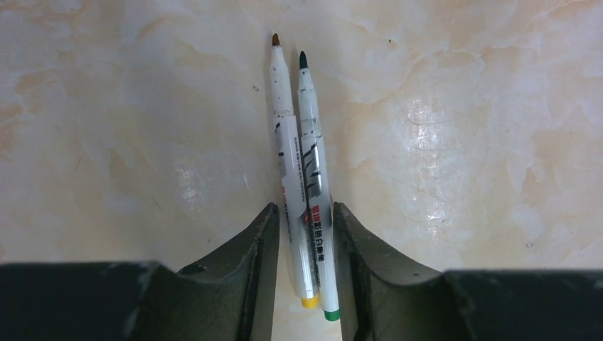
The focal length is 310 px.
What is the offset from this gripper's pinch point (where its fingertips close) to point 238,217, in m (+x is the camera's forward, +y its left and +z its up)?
(0.002, 0.034, -0.004)

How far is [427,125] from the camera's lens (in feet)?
0.482

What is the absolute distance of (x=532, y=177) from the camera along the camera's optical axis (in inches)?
6.26

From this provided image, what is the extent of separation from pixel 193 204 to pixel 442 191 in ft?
0.410

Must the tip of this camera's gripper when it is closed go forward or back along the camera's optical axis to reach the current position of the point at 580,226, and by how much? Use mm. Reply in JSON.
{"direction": "forward", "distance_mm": 20}

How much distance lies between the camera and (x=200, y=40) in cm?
12.9

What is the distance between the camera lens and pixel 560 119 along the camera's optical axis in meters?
0.152

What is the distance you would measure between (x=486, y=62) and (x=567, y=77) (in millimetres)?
43

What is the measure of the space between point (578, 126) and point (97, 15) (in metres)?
0.228

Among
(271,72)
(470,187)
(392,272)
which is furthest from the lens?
(470,187)

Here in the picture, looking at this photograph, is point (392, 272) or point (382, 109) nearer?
point (392, 272)

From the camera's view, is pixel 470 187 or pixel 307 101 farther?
pixel 470 187

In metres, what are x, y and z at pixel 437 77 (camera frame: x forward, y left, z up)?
(0.141, -0.061, 0.043)

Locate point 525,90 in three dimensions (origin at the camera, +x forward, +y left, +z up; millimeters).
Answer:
(146, -105, 39)

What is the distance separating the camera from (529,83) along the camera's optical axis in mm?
145

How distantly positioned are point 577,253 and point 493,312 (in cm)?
20.1

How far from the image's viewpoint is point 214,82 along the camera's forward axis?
0.134m

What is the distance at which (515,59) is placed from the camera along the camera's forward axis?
14.2 centimetres

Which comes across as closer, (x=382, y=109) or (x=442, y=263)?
(x=382, y=109)

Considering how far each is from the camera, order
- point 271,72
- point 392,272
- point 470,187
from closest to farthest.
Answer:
point 392,272, point 271,72, point 470,187

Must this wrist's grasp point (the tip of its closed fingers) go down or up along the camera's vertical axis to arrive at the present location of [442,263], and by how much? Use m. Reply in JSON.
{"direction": "down", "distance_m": 0.032}

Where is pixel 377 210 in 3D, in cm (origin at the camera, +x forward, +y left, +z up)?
(15.7, -3.6, -2.0)

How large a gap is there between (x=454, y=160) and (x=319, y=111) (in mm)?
72

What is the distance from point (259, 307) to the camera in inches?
3.41

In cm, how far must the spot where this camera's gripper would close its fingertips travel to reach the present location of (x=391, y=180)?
4.5

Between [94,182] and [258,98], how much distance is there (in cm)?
8.6

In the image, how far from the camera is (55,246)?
0.148m
